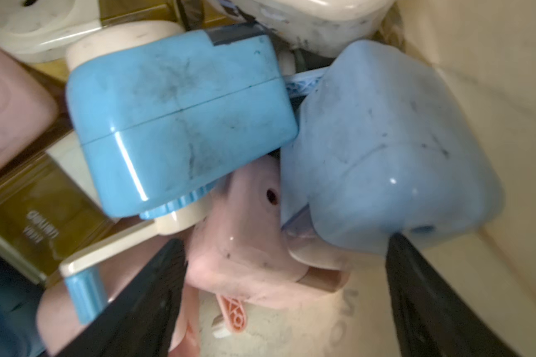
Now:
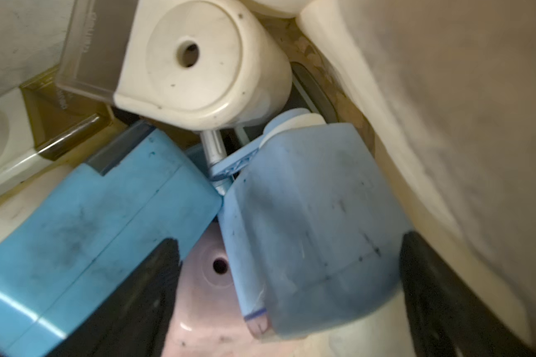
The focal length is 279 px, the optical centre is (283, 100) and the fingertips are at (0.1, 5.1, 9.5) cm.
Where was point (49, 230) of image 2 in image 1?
[159, 62]
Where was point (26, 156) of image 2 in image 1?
[89, 27]
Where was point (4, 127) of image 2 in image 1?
out of view
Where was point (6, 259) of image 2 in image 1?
[120, 65]
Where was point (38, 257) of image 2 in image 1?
[143, 77]
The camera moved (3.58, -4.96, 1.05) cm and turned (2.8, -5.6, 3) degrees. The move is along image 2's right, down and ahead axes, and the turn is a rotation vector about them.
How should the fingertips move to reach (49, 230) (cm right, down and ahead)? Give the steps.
In image 1: (159, 62)
Lens distortion: small
Without the rotation = (159, 62) rotated by (-2.8, 5.6, -3) degrees = (190, 83)
Parallax in y = 83 - 230 = -147 px
Pixels from centre = 83 - 100 = -17 px
Depth = (focal length * move down - pixels from centre * move ahead) / parallax = (279 * (-4.96) - (-17) * 1.05) / (-147) = (-1383.84 - (-17.85)) / (-147) = -1365.99 / (-147) = 9.3 cm
Right of the camera ~ -7.8 cm
Down from the camera ~ 4.1 cm
From the fingertips = (right, down, depth) - fingertips = (-7.8, 4.1, 9.3) - (0.1, 5.1, 9.5) = (-7.9, -1.0, -0.2) cm
If I closed now, would that point be between the fingertips? no
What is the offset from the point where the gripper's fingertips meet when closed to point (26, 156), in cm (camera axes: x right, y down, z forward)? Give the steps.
In image 1: (89, 27)
Lens distortion: small
Without the rotation = (89, 27) rotated by (-2.8, 5.6, -3) degrees = (126, 54)
Parallax in y = 54 - 156 = -102 px
Pixels from centre = 54 - 100 = -46 px
Depth = (focal length * move down - pixels from centre * move ahead) / parallax = (279 * (-4.96) - (-46) * 1.05) / (-102) = (-1383.84 - (-48.3)) / (-102) = -1335.54 / (-102) = 13.1 cm
Right of the camera = (x - centre x) * depth / focal length = (26 - 283) * 13.1 / 279 = -12.1 cm
Down from the camera = (y - centre y) * depth / focal length = (156 - 100) * 13.1 / 279 = 2.6 cm
From the fingertips = (right, down, depth) - fingertips = (-12.1, 2.6, 13.1) - (0.1, 5.1, 9.5) = (-12.2, -2.5, 3.6) cm
If I closed now, would that point be between the fingertips? no
